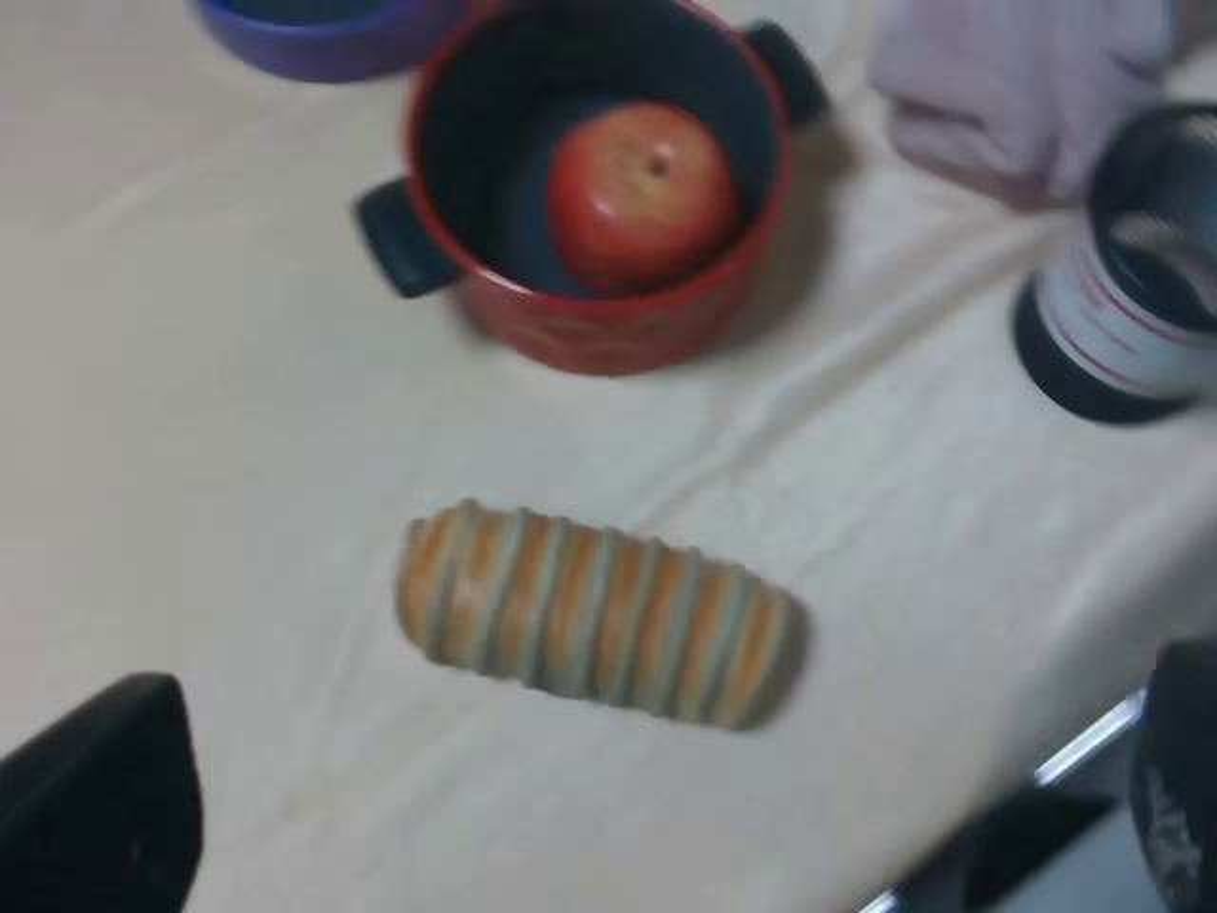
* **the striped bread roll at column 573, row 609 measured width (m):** 0.062
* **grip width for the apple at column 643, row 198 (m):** 0.071
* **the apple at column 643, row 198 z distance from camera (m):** 0.429
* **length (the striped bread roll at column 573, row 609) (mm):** 137
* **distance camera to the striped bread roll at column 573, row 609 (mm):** 409
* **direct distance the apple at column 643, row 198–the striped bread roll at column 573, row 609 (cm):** 15.3
